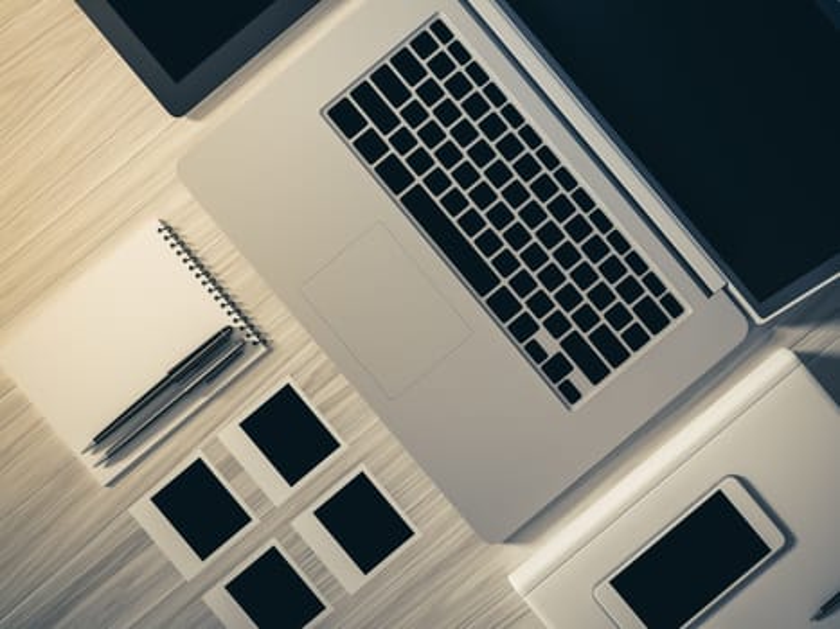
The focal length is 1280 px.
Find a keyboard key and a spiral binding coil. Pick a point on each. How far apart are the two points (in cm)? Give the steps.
Keyboard key: at (450, 239), depth ≈ 89.2 cm
Spiral binding coil: at (211, 284), depth ≈ 94.0 cm
Difference across the image ≈ 17.8 cm
Depth difference = 94.0 - 89.2 = 4.8 cm
Straight-line distance = √(difference across the image² + depth difference²) = √(17.8² + 4.8²) = 18.4 cm
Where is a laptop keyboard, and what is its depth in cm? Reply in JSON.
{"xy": [506, 211], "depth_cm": 88.5}
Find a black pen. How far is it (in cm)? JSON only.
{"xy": [177, 398], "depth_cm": 93.9}
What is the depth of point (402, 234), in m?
0.896
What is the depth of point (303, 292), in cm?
91.1
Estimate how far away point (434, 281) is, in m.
0.893
